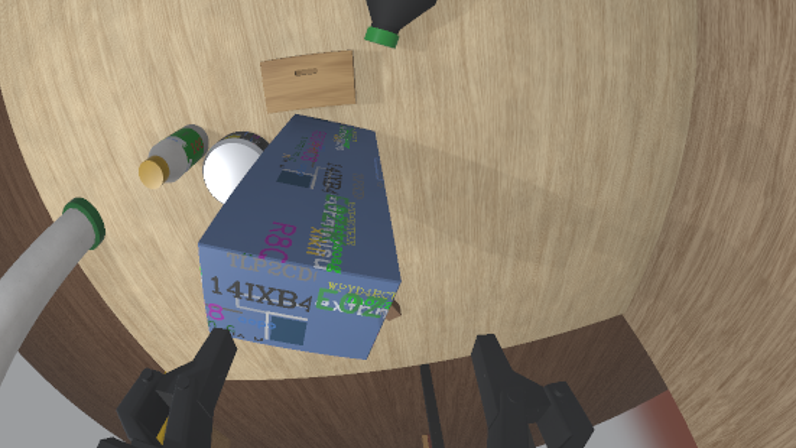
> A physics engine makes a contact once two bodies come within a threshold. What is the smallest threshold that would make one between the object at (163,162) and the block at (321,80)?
9 centimetres.
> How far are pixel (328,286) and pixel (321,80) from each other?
21 centimetres.
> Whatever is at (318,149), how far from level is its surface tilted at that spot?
90 deg.
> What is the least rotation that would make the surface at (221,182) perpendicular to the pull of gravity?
0 deg.
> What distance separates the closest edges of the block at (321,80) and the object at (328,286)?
1 centimetre.
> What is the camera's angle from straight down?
33 deg.
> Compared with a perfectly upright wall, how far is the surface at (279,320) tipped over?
90 deg.
